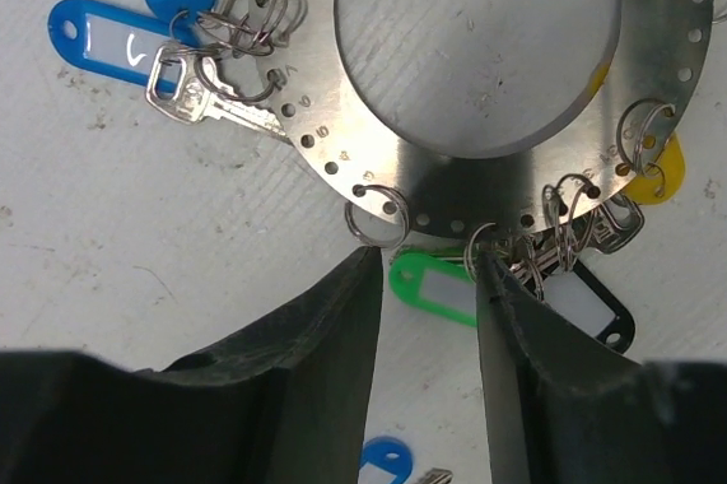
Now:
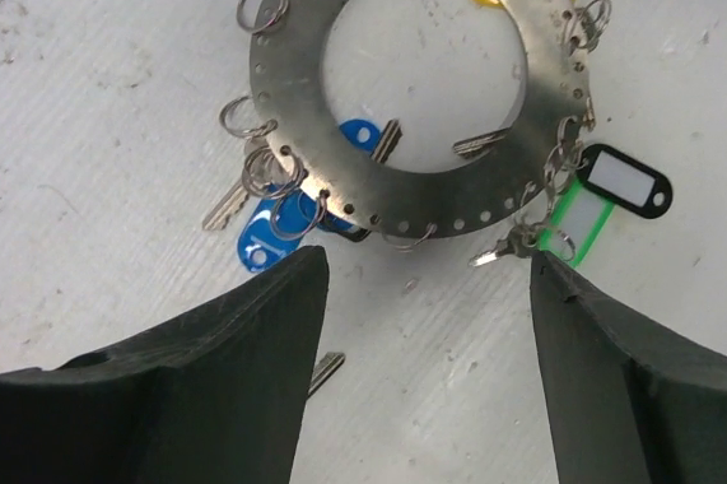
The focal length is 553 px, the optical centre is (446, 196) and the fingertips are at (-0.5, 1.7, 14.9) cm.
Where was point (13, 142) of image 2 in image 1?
[107, 216]
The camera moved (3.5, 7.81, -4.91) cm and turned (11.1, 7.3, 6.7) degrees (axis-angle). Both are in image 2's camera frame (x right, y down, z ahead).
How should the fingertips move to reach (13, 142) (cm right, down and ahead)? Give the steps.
In image 1: (107, 216)
Lens distortion: small
Without the rotation = (107, 216) rotated by (-11.1, -7.3, -6.7) degrees = (-1, 382)
Disparity in y = 382 - 142 = 240 px
Pixels from centre = 382 - 196 = 186 px
Depth = (focal length * move down - pixels from centre * move ahead) / disparity = (553 * 7.81 - 186 * (-4.91)) / 240 = (4318.93 - (-913.26)) / 240 = 5232.19 / 240 = 21.8 cm
Right of the camera ~ -17.3 cm
Down from the camera ~ -2.2 cm
Offset = (right, down, depth) - fingertips = (-17.3, -2.2, 21.8) - (-0.5, 1.7, 14.9) = (-16.8, -3.9, 6.9) cm
Between the fingers? no
